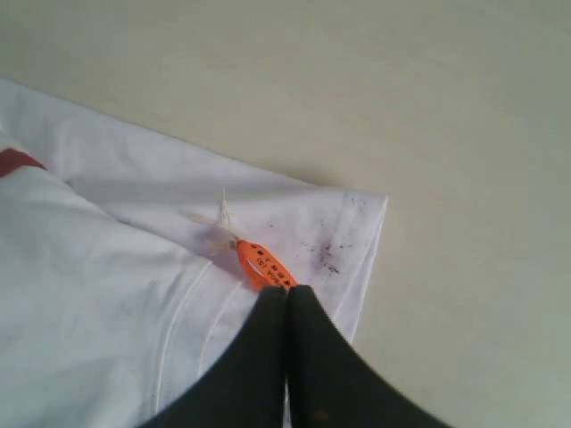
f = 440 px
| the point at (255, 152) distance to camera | 10 in |
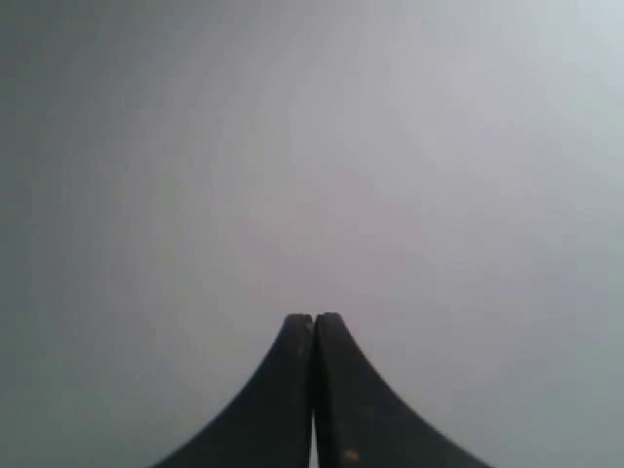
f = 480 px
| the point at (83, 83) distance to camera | 21 in |
